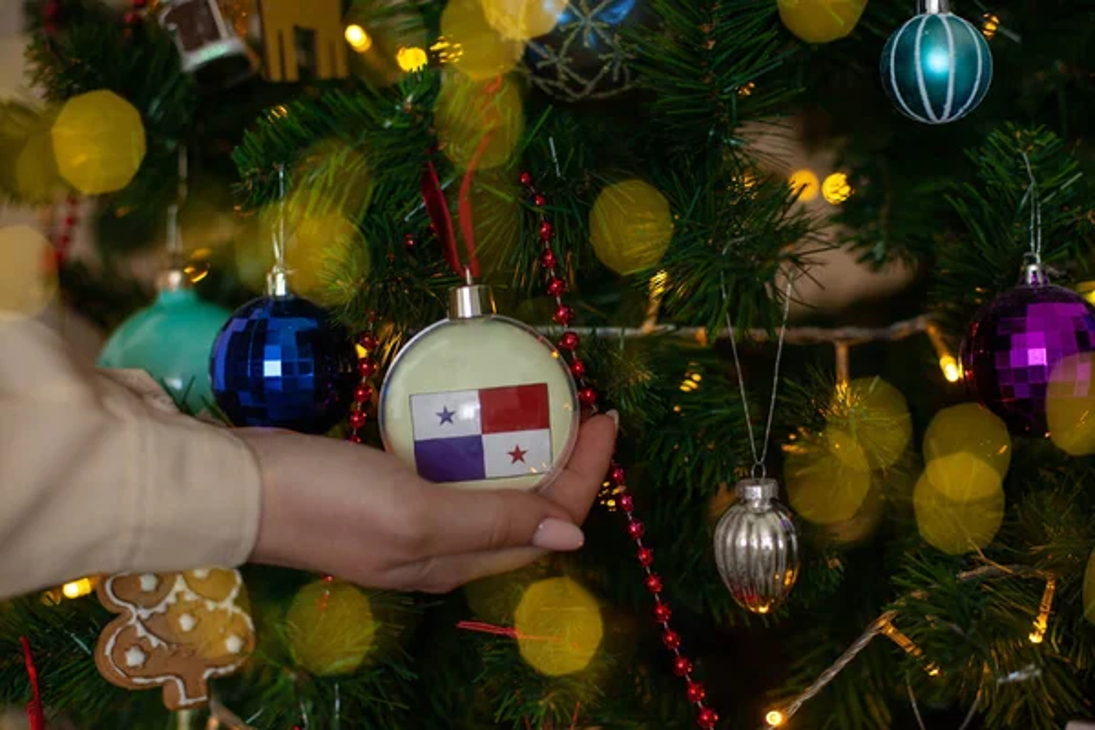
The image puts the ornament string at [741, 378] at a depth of 71.5 cm.
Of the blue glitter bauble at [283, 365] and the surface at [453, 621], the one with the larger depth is the surface at [453, 621].
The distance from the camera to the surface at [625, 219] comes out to 65.3 cm.
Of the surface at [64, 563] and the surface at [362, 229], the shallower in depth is the surface at [64, 563].
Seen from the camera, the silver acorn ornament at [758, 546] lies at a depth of 63.1 cm.
